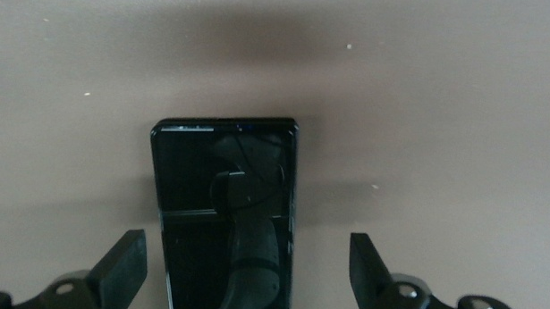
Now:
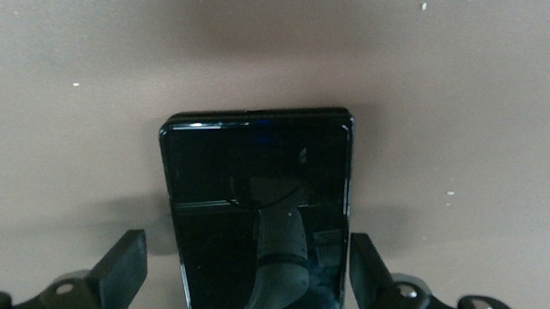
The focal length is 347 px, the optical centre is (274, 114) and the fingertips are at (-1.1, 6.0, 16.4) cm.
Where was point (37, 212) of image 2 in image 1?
[44, 195]
